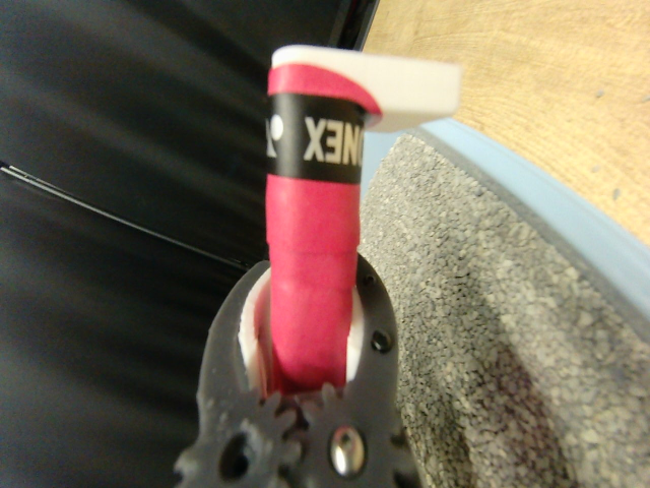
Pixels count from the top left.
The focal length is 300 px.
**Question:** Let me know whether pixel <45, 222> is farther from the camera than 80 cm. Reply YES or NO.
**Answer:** NO.

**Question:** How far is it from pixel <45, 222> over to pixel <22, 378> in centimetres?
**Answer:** 26.1 cm.

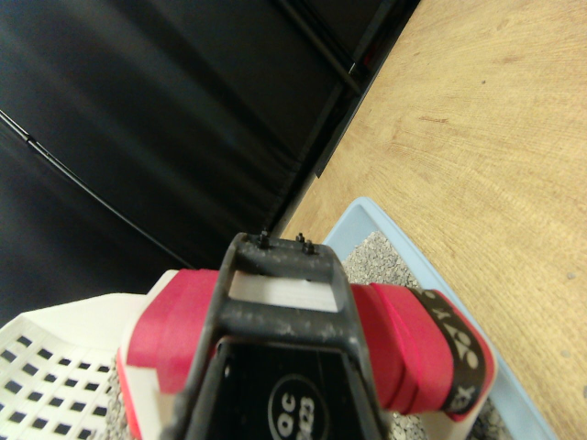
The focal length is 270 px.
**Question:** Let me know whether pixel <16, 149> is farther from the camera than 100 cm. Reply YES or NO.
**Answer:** NO.

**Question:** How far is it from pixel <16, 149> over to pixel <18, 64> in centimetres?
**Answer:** 15.3 cm.

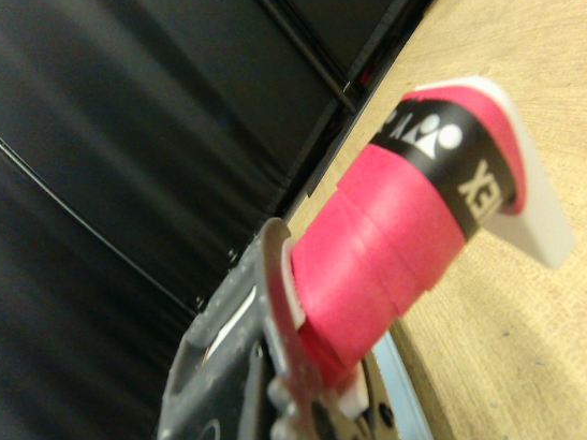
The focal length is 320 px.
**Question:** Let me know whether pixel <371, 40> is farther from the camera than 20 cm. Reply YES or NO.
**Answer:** YES.

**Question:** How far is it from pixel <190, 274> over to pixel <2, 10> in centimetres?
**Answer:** 55.8 cm.

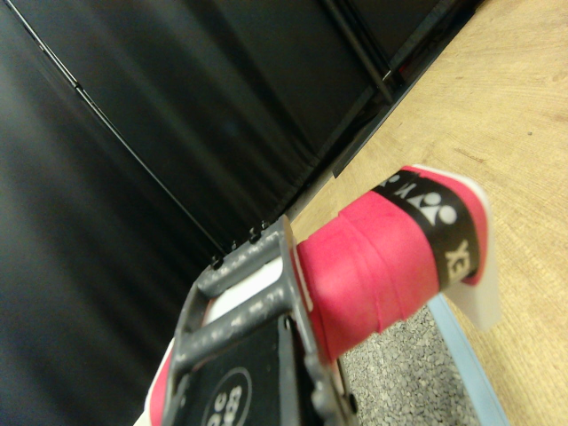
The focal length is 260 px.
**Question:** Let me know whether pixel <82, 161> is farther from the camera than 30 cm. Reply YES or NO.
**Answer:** YES.

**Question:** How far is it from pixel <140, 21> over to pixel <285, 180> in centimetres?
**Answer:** 42.9 cm.

